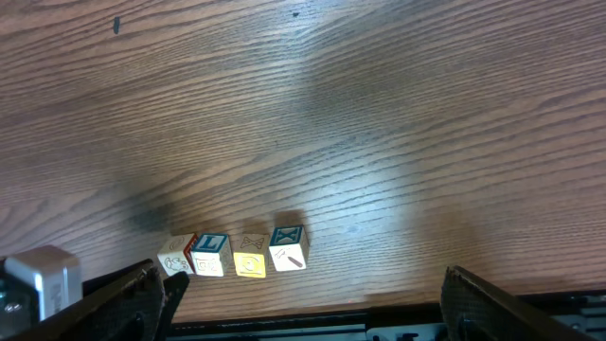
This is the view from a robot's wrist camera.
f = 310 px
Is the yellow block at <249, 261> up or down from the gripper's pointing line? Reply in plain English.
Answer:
Move the gripper down.
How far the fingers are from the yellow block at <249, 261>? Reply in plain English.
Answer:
My estimate: 21.2 centimeters.
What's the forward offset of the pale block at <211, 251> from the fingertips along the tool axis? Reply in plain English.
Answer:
That'd be 16.6 centimeters.
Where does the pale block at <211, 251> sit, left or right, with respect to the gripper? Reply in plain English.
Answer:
The pale block at <211, 251>? left.
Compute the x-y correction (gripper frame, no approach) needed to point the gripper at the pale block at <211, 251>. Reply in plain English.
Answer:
Go 8.7 centimeters to the left and 12.5 centimeters down.
